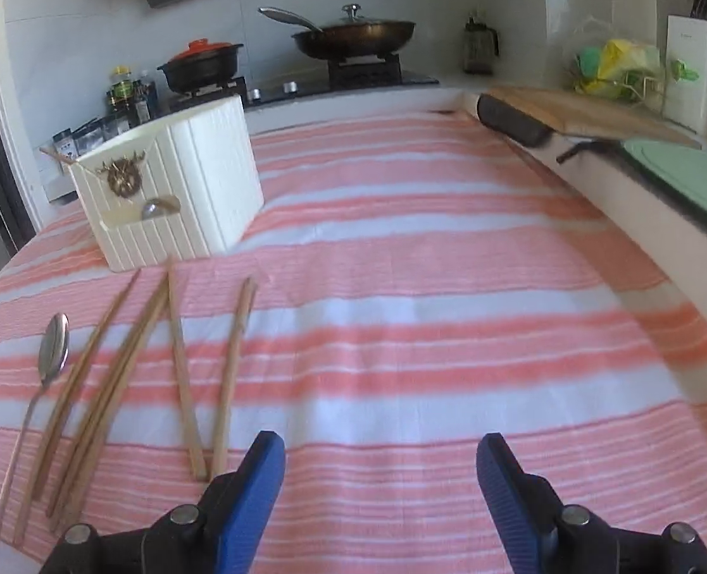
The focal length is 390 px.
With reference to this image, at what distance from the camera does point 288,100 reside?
771 millimetres

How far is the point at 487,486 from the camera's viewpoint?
0.306 feet

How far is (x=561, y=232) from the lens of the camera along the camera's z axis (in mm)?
293

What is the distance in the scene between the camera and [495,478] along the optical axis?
0.284 feet

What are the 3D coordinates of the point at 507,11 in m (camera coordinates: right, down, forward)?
(0.402, -0.785, 0.818)

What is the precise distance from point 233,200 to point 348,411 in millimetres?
236

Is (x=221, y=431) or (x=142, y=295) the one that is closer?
(x=221, y=431)

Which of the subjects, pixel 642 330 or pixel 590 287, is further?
pixel 590 287

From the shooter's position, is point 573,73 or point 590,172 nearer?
point 590,172

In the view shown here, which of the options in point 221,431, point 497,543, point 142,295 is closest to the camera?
point 497,543

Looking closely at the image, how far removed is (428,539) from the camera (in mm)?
122

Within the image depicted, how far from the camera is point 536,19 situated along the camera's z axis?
690 mm

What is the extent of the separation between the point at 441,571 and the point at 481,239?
0.24m

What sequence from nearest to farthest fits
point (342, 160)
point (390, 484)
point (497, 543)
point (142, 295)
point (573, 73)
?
point (497, 543)
point (390, 484)
point (142, 295)
point (342, 160)
point (573, 73)

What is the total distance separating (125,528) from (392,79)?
986 millimetres

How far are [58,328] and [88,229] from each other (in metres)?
0.30

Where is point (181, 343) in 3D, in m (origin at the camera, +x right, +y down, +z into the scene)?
(-0.114, 0.035, 0.238)

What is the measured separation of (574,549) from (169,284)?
12.52 inches

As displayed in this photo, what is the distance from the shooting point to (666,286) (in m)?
0.22

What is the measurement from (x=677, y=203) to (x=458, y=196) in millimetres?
206

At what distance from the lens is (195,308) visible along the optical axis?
27.0cm

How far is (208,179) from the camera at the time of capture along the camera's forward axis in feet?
0.98

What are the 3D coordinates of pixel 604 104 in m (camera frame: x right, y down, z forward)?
(0.380, -0.301, 0.466)
